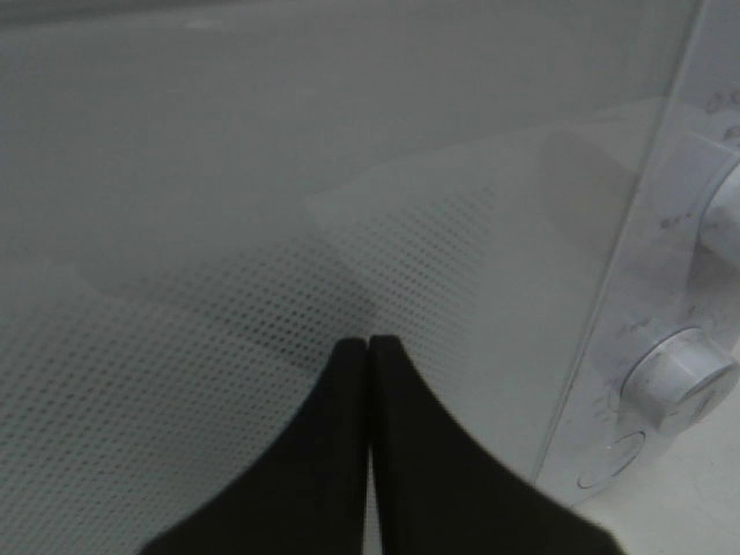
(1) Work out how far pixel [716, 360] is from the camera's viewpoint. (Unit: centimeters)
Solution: Approximately 23.6 centimeters.
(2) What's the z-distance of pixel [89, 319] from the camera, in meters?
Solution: Depth: 0.099 meters.
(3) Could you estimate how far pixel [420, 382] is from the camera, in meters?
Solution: 0.098 meters, roughly.
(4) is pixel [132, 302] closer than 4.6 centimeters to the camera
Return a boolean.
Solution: False
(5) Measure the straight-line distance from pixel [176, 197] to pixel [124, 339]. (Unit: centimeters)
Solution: roughly 2.9 centimeters
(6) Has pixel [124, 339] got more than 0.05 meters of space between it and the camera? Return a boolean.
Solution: True
